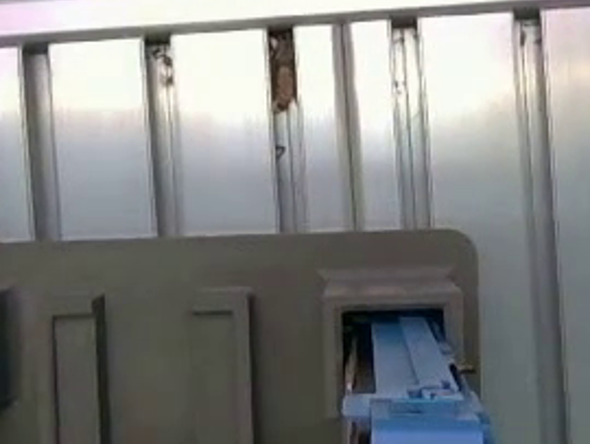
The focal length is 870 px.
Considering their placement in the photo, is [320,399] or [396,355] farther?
[320,399]

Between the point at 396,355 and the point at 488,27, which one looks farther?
the point at 488,27

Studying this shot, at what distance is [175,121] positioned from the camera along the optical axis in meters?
0.28

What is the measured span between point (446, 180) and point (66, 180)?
12.3 centimetres

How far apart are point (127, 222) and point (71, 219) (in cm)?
1.8

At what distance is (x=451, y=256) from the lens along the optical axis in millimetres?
272

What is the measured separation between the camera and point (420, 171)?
281 mm

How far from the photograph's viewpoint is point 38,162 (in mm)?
290

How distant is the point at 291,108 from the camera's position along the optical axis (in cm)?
28.4

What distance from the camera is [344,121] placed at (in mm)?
281

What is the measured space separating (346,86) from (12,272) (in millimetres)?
122

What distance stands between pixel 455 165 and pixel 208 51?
0.288 ft

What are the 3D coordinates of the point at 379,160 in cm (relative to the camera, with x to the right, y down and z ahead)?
(2.7, -2.0, 28.0)

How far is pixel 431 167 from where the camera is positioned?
0.28m

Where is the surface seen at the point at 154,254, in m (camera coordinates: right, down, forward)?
(-0.044, 0.010, 0.278)

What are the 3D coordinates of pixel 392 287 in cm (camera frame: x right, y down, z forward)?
(2.8, 1.8, 24.4)

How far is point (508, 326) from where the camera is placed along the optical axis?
27.8 centimetres

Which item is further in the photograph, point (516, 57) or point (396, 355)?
point (516, 57)

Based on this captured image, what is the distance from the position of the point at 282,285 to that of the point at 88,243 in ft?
0.21

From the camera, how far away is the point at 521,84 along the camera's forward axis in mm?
276

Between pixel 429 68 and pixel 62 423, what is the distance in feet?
0.52
